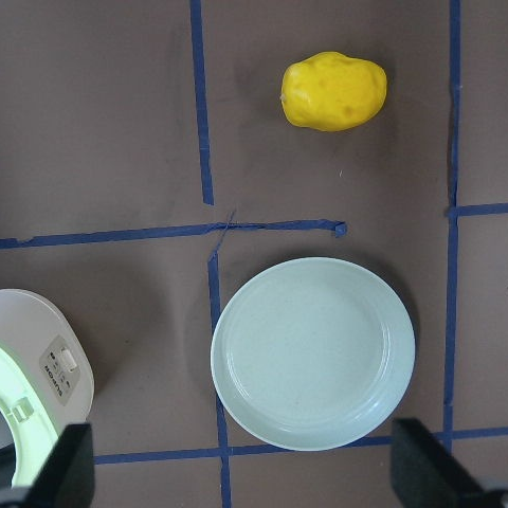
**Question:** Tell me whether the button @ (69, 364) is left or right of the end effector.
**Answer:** That's left.

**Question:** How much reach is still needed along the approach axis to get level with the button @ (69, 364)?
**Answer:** That'd be 10.0 inches.

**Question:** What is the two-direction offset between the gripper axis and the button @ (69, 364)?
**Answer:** Go 5.0 inches left and 2.4 inches down.

